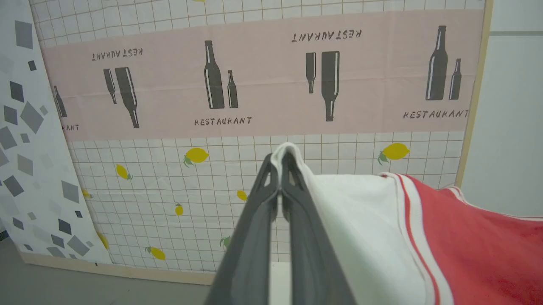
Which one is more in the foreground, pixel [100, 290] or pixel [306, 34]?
Pixel [306, 34]
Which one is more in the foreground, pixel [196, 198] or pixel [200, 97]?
Pixel [200, 97]
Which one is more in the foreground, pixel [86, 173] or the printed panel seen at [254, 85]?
The printed panel seen at [254, 85]
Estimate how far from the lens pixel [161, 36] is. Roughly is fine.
Around 557 mm
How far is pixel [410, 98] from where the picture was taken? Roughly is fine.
Around 543 mm
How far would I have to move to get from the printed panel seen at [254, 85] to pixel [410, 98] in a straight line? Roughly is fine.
Around 422 mm
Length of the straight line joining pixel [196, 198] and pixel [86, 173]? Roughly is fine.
Around 413 mm
